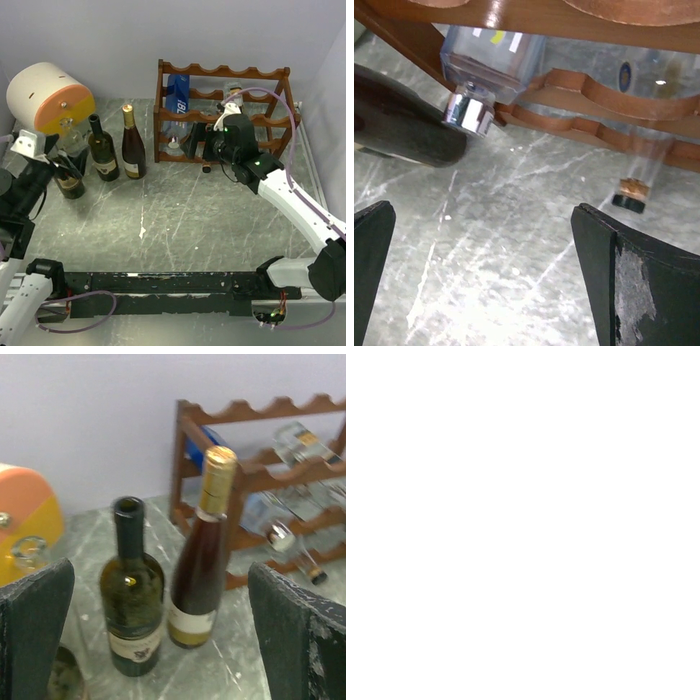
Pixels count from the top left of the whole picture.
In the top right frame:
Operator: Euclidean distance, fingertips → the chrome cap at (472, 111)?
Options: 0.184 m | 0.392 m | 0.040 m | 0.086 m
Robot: 0.086 m
